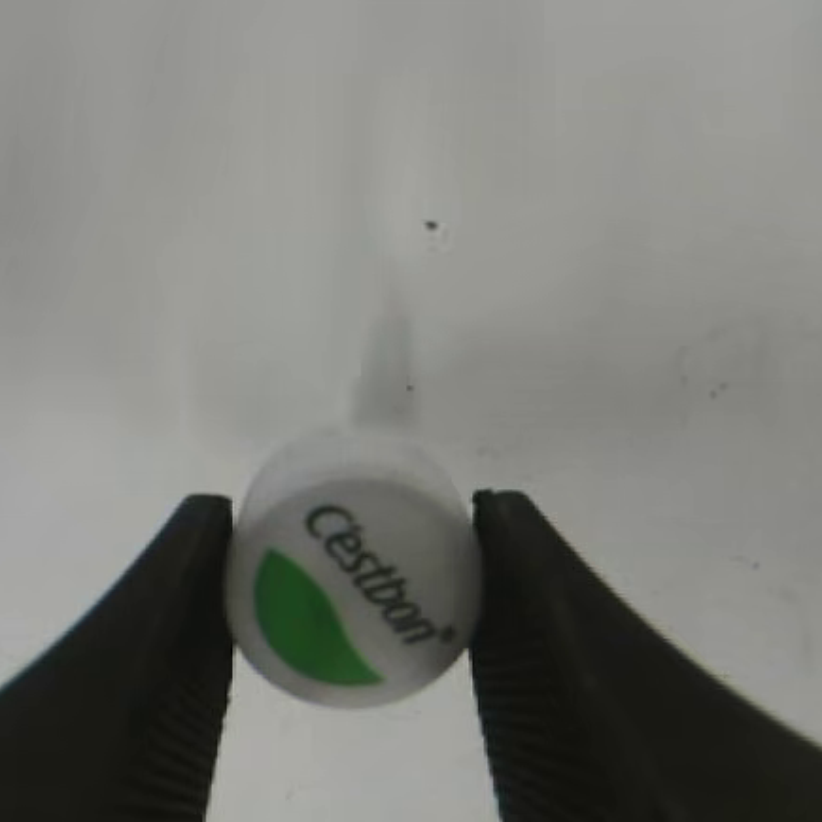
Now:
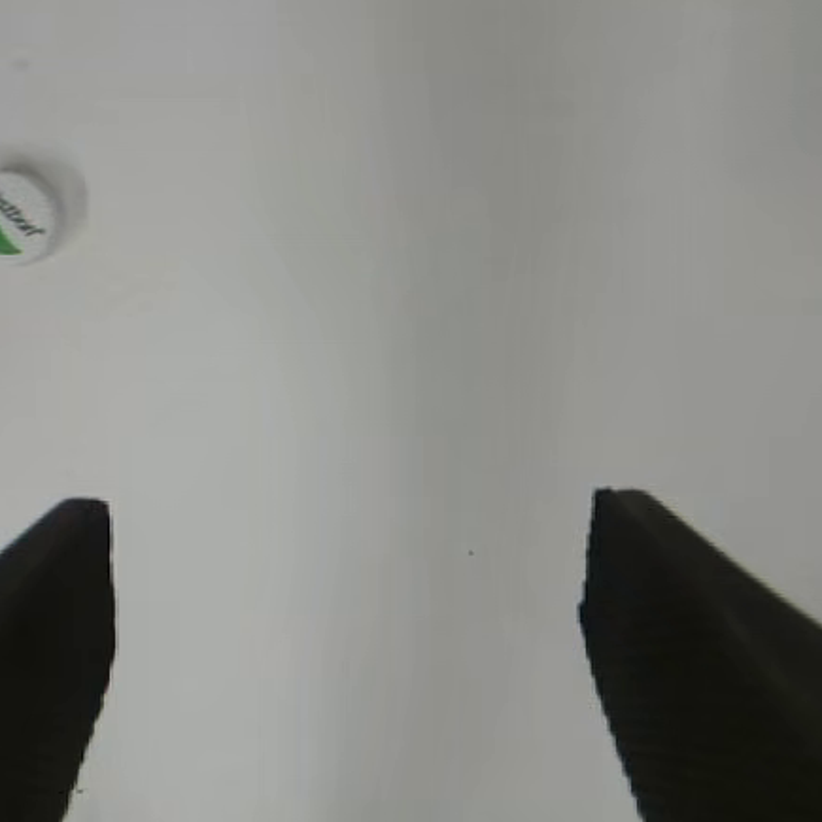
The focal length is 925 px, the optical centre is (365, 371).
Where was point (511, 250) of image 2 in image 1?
out of view
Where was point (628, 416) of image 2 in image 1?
out of view
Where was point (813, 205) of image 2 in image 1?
out of view
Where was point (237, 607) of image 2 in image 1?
out of view
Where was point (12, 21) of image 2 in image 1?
[410, 87]
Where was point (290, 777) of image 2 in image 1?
out of view
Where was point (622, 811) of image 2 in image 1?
out of view
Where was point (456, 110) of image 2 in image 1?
out of view
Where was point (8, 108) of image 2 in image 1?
[363, 295]
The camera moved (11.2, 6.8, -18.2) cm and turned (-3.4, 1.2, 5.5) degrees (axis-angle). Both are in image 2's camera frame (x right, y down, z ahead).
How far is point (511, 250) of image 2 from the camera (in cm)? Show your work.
Match in image 1: out of view, so can't triangulate
Depth by eye ≈ 31.7 cm
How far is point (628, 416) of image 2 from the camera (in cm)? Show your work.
Match in image 1: out of view, so can't triangulate
Depth by eye ≈ 32.9 cm
